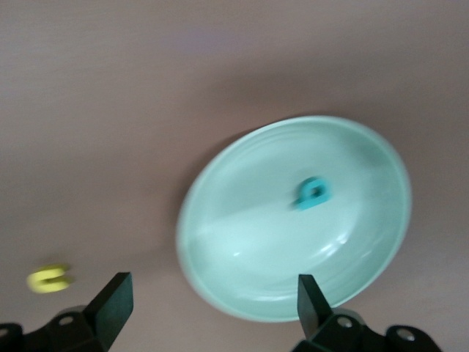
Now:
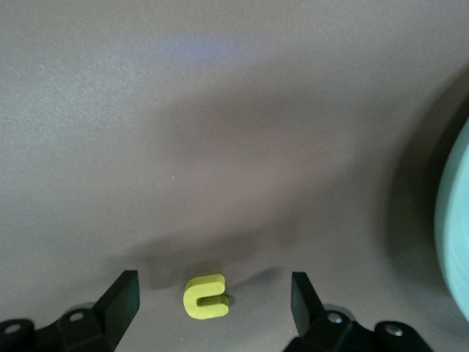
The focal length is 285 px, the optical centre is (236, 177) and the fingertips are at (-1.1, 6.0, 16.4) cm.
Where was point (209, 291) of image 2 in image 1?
[52, 274]
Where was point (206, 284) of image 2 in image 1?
[50, 270]
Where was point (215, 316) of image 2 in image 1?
[55, 290]
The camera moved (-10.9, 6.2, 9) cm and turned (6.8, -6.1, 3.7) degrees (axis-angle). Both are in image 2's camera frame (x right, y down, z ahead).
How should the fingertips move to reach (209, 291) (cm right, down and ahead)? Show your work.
In image 1: (52, 274)
Lens distortion: small
Without the rotation = (52, 274) rotated by (-6.8, 6.1, -3.7) degrees = (92, 317)
Shift in x = 92 - 209 = -117 px
Pixels from centre = 92 - 236 = -144 px
Depth = (focal length * move right - pixels from centre * move ahead) / shift = (285 * (-10.9) - (-144) * 9) / (-117) = (-3106.5 - (-1296)) / (-117) = -1810.5 / (-117) = 15.5 cm
Right of the camera = (x - centre x) * depth / focal length = (209 - 236) * 15.5 / 285 = -1.5 cm
Down from the camera = (y - centre y) * depth / focal length = (291 - 177) * 15.5 / 285 = 6.2 cm
From the fingertips = (right, down, depth) - fingertips = (-1.5, 6.2, 15.5) - (-1.1, 6.0, 16.4) = (-0.4, 0.2, -0.9) cm
Would closing now pinch that exact spot? yes
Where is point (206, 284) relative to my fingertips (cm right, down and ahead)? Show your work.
In image 1: (50, 270)
Lens distortion: small
Without the rotation = (50, 270) rotated by (-6.8, 6.1, -3.7) degrees = (90, 313)
Shift in x = 90 - 206 = -116 px
Pixels from centre = 90 - 236 = -146 px
Depth = (focal length * move right - pixels from centre * move ahead) / shift = (285 * (-10.9) - (-146) * 9) / (-116) = (-3106.5 - (-1314)) / (-116) = -1792.5 / (-116) = 15.5 cm
Right of the camera = (x - centre x) * depth / focal length = (206 - 236) * 15.5 / 285 = -1.6 cm
Down from the camera = (y - centre y) * depth / focal length = (284 - 177) * 15.5 / 285 = 5.8 cm
From the fingertips = (right, down, depth) - fingertips = (-1.6, 5.8, 15.5) - (-1.1, 6.0, 16.4) = (-0.5, -0.2, -0.9) cm
Would closing now pinch that exact spot? yes
